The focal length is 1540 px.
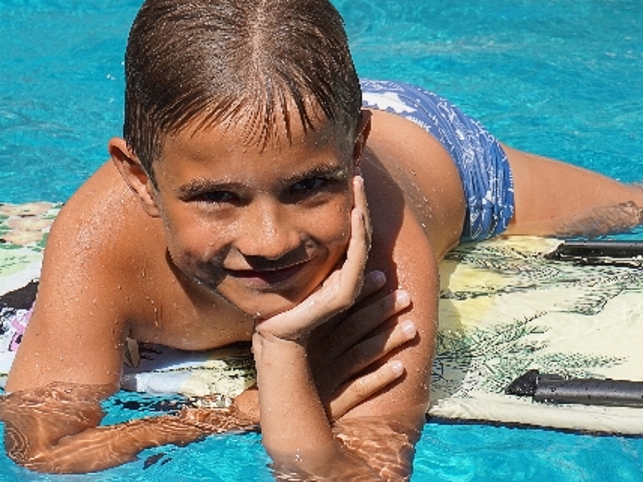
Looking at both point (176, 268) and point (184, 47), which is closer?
point (184, 47)

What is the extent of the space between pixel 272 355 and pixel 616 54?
346 cm

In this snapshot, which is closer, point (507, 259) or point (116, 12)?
point (507, 259)

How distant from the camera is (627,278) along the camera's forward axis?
4.15m

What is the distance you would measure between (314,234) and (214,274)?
0.24 m

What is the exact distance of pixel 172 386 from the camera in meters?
3.63

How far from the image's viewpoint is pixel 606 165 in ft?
17.5

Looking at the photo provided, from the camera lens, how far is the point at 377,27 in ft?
21.7

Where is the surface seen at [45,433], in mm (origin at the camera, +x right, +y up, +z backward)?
(-593, -414, -3324)

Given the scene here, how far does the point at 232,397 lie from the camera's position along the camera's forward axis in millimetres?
3580

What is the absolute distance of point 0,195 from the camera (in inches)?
204

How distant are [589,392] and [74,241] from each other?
1.21m

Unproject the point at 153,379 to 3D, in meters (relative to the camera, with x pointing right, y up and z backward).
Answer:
(-0.40, -0.33, -3.66)

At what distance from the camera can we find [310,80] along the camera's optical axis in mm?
2839

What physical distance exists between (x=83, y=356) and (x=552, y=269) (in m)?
1.46

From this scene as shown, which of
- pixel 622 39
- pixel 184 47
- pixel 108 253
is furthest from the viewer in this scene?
pixel 622 39

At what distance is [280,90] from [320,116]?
0.10 metres

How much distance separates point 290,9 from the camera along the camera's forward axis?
288 centimetres

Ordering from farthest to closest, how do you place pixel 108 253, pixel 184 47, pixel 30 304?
pixel 30 304 → pixel 108 253 → pixel 184 47

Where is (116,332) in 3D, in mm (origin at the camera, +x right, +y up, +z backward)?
(-455, -204, -3432)

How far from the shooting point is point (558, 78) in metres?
6.00

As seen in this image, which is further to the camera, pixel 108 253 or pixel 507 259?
pixel 507 259

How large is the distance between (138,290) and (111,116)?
237cm
